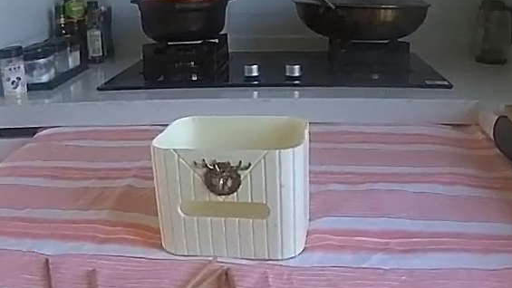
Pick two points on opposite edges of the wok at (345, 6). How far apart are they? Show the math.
True size ≈ 30.2 cm
Edges: (295, 6), (429, 6)
Size in the image = 429 - 295 = 134 px
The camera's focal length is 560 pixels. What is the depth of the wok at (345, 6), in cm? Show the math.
Depth = focal length × true size / size in the image = 560 × 30.2 / 134 = 126.2 cm
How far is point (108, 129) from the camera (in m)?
1.033
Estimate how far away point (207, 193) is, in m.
0.574
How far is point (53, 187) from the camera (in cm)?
77.9
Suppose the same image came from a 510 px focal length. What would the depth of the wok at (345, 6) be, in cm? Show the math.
Depth = focal length × true size / size in the image = 510 × 30.2 / 134 = 114.9 cm
